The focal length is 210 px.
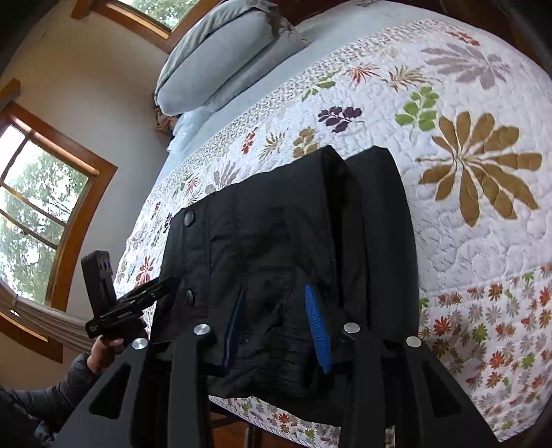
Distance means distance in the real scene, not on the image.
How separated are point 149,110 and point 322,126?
8.892ft

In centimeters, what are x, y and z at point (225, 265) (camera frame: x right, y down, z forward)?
(-4.1, 2.3, 16.6)

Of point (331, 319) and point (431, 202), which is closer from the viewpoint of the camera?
point (331, 319)

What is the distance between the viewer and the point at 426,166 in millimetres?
155

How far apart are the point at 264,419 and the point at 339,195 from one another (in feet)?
0.80

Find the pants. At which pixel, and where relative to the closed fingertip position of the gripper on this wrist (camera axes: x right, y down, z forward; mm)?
(262, 234), offset (-11, -38, 21)

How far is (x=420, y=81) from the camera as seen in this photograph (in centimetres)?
18.4

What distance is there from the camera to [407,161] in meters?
0.17

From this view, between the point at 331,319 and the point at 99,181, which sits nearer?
the point at 331,319

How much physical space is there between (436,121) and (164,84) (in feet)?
3.65

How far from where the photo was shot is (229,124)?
706 mm

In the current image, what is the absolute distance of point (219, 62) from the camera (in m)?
0.66

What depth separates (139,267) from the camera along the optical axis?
0.71 m

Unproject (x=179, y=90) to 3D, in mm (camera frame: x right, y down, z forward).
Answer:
(-456, -692, 754)

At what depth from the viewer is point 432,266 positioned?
13.0cm

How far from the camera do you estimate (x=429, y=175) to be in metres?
0.15

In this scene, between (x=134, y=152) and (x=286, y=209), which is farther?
(x=134, y=152)

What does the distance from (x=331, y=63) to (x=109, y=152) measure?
84.13 inches
